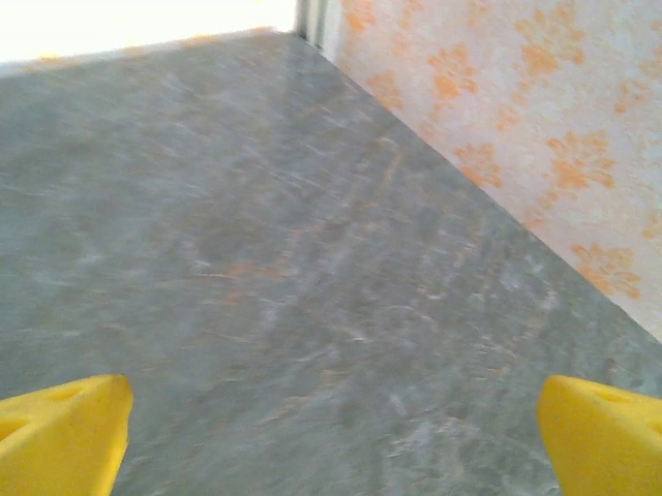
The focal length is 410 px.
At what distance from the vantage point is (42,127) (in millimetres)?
297

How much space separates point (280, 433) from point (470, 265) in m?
0.165

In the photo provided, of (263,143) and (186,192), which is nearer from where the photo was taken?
(186,192)

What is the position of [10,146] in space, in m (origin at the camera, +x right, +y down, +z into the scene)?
(-0.227, -0.069, 0.280)

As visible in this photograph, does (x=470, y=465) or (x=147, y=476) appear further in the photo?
(x=470, y=465)

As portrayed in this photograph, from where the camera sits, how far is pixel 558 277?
28.4 cm

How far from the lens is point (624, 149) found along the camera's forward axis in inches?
11.24

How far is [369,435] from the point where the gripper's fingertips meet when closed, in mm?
120

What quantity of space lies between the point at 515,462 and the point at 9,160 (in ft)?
1.178

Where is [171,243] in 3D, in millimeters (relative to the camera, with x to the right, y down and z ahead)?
(-101, -1, 249)

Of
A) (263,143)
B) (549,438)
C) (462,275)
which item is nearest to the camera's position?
(549,438)

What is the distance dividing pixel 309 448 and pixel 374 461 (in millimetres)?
31

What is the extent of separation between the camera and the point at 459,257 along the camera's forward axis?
0.281 m

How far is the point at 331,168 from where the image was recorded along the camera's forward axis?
0.318m

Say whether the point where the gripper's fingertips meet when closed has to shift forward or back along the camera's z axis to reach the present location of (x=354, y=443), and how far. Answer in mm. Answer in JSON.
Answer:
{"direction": "forward", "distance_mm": 100}

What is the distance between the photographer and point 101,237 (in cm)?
24.4

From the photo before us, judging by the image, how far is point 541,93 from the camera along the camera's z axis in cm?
31.7

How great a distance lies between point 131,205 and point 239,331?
0.117 metres

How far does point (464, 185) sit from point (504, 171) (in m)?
0.064

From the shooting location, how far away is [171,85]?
0.358 m

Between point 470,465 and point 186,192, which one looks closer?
point 470,465

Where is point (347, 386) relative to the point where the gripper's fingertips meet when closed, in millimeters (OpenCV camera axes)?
(6, 39, 117)

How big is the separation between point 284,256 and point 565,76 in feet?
0.807

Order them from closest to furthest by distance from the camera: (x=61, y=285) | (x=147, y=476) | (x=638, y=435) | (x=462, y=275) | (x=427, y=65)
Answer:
(x=638, y=435) < (x=147, y=476) < (x=61, y=285) < (x=462, y=275) < (x=427, y=65)

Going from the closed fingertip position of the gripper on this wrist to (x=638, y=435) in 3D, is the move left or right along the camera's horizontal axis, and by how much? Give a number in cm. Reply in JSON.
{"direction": "right", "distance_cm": 4.8}

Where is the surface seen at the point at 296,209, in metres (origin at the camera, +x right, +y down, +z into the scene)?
(-0.027, -0.025, 0.285)

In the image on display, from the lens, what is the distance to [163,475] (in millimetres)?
173
